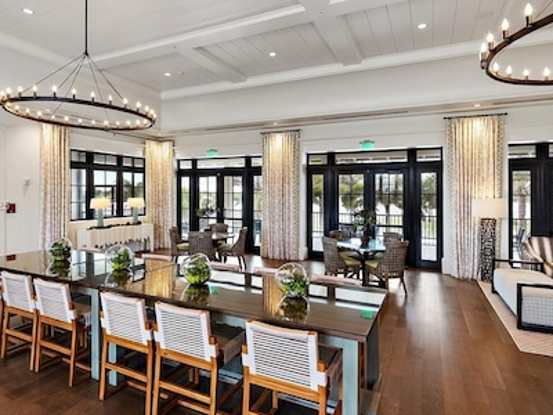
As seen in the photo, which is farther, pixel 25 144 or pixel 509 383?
pixel 25 144

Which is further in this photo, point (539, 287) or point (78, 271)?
point (539, 287)

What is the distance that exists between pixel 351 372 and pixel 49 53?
22.0 ft

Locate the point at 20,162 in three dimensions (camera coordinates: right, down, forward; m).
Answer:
(-4.95, -0.87, 6.83)

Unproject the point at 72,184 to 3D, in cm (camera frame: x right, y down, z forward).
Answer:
(-478, -54, 831)

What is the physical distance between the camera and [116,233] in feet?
29.0

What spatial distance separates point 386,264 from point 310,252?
11.3 ft

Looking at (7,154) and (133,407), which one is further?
(7,154)

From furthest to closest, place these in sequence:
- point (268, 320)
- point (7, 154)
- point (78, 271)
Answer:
point (7, 154) → point (78, 271) → point (268, 320)

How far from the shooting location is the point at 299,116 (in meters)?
7.54

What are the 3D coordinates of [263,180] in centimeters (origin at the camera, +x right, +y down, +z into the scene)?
(-32, -68, 884)

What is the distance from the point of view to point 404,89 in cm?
663

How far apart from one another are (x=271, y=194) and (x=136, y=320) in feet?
20.7

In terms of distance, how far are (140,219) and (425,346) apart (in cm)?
837

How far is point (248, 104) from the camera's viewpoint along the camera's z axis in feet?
26.3

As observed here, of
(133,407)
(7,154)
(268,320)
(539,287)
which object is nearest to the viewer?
(268,320)

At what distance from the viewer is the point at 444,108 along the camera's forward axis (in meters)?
6.63

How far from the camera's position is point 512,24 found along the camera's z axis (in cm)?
491

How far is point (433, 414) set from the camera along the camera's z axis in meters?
2.71

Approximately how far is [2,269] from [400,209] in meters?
7.04

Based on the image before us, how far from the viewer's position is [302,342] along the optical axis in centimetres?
201

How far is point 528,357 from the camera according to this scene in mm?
3635

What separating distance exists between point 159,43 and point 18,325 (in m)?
4.35
